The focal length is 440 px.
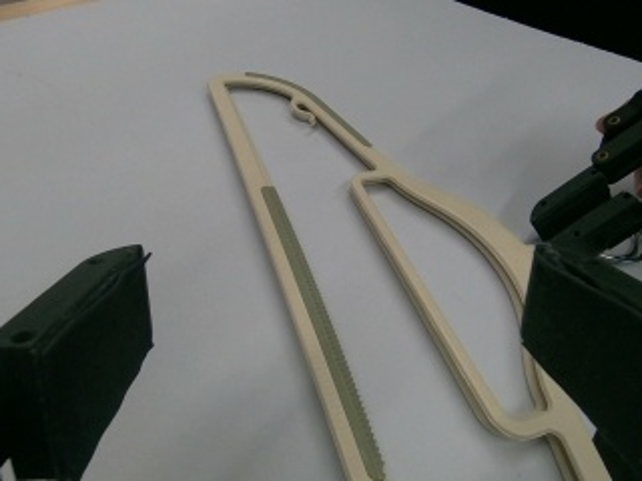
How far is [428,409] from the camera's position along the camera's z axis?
0.170m

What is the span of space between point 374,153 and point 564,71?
0.816 ft

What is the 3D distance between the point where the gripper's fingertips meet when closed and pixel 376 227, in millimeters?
121

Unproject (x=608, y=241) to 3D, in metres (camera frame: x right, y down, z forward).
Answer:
(0.136, 0.000, 0.216)

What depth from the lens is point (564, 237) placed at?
217 mm

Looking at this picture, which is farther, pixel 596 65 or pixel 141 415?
pixel 596 65

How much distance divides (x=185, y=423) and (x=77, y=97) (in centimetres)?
24.3

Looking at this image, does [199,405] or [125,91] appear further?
[125,91]

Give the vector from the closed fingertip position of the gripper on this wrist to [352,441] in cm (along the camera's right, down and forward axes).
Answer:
(0.9, 6.6, 4.3)

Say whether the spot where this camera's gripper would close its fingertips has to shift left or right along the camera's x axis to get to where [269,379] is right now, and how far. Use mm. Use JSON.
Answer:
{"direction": "left", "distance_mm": 23}

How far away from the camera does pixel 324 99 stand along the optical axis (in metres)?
0.322

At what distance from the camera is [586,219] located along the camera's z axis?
217mm

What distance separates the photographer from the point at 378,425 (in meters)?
0.163

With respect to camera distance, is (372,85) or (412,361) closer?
(412,361)

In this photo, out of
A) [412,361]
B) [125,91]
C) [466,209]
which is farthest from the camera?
[125,91]

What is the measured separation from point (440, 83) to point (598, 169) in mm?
168

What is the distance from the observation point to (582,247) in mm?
214

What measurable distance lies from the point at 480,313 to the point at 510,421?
0.051 m

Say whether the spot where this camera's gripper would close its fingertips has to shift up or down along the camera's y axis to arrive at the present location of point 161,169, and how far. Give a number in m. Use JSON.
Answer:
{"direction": "up", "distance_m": 0.048}

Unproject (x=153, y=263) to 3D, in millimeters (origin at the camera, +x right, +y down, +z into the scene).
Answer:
(-79, 11, 200)

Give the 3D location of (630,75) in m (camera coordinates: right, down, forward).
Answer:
(0.282, -0.151, 0.415)

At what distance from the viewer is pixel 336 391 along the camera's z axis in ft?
0.549

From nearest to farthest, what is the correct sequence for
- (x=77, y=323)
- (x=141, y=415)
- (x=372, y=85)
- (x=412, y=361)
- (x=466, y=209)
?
(x=77, y=323) → (x=141, y=415) → (x=412, y=361) → (x=466, y=209) → (x=372, y=85)

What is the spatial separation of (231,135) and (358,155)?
8.1cm

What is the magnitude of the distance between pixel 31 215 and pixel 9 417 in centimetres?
18.6

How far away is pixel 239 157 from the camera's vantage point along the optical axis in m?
0.257

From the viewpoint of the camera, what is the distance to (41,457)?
60 millimetres
